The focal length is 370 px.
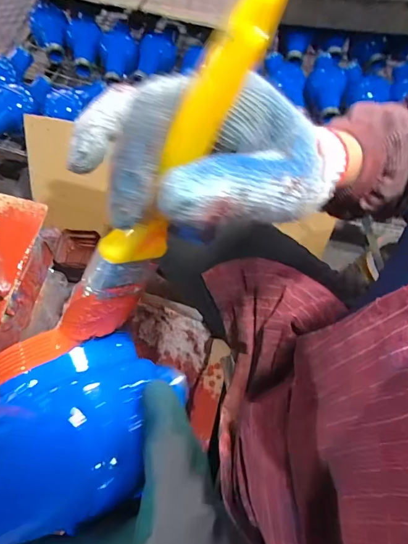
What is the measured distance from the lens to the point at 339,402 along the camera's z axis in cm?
24.6

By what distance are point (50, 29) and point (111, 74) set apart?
247 millimetres

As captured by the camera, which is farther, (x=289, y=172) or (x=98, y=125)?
(x=98, y=125)

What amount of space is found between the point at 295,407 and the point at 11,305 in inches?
16.04

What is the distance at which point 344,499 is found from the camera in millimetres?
230

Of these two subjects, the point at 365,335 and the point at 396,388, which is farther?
the point at 365,335

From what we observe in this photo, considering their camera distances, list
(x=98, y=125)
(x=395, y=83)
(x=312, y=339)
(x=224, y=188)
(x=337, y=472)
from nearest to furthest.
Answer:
(x=224, y=188)
(x=98, y=125)
(x=337, y=472)
(x=312, y=339)
(x=395, y=83)

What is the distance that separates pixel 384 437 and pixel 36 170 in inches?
31.31

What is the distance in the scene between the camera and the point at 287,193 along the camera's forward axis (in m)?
0.153

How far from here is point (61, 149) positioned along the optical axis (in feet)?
2.521

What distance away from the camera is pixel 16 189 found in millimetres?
985

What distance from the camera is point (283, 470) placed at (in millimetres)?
324

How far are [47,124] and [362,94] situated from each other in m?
0.741

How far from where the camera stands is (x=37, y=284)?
1.926 feet

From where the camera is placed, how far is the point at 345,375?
249 mm

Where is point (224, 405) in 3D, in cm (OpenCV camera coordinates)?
(2.3, 15.2, 42.9)

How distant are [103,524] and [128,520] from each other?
0.46 inches

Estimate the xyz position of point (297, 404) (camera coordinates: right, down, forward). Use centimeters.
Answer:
(7.4, 10.6, 30.4)

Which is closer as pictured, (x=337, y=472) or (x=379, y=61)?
(x=337, y=472)

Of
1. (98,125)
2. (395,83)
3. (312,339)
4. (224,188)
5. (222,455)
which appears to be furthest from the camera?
(395,83)

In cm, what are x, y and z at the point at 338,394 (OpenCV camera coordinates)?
(8.8, 7.9, 25.0)

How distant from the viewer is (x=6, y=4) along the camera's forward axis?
3.664 ft

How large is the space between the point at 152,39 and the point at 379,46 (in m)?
0.604
